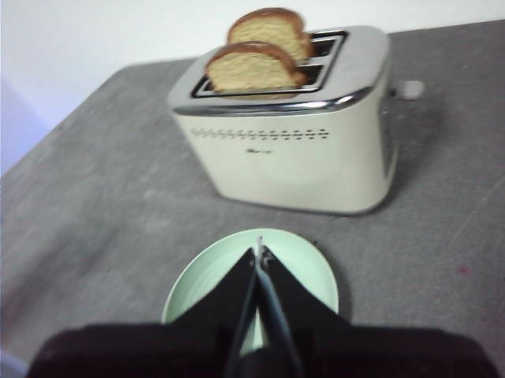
Operator: Going by the picture alone, is the plate at (x=304, y=264) up or down from the bread? One word.
Robot: down
Operator: hand right of the plate at (x=304, y=264)? (yes/no)
Robot: No.
